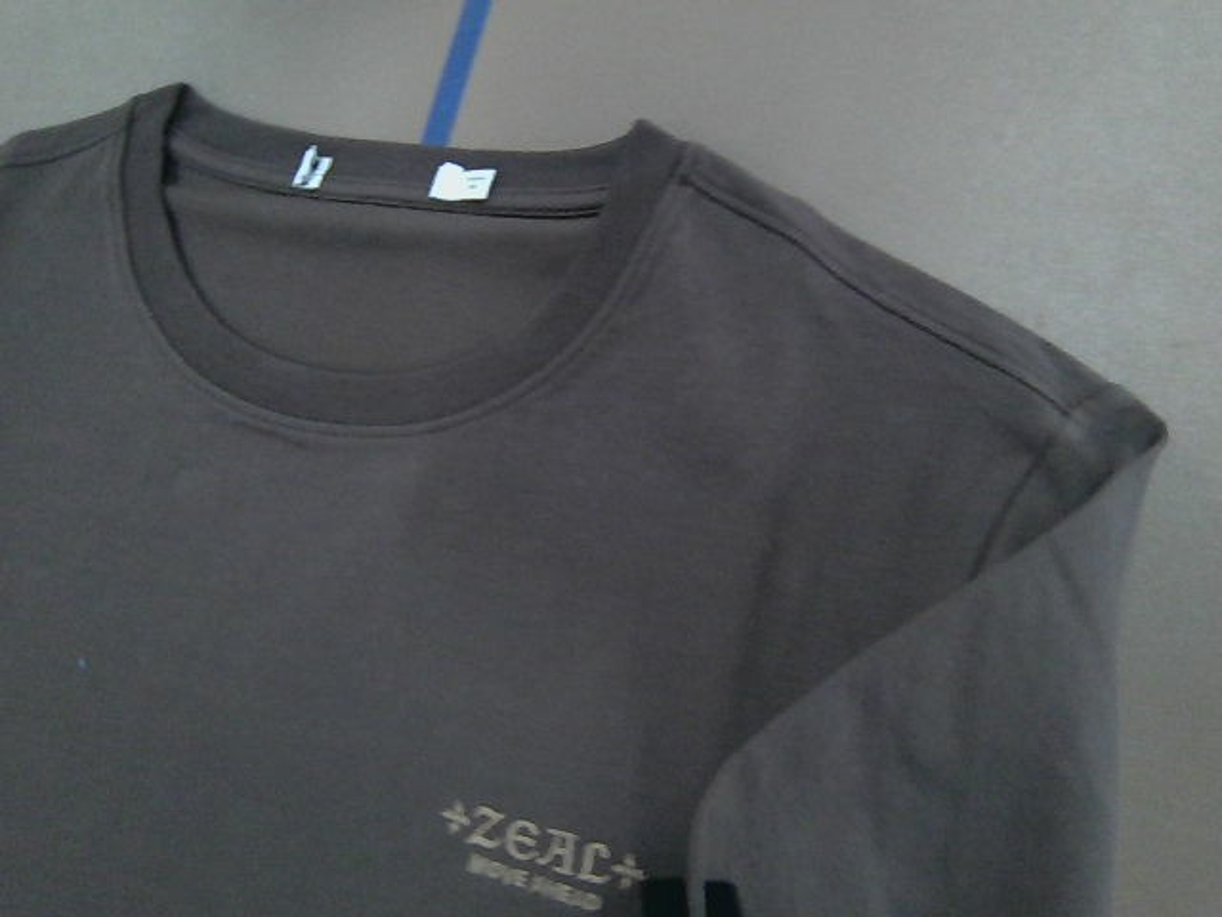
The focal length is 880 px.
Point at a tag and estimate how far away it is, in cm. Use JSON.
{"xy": [455, 182], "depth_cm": 28.2}
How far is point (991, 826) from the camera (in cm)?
20.9
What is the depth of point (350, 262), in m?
0.28
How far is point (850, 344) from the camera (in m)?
0.25
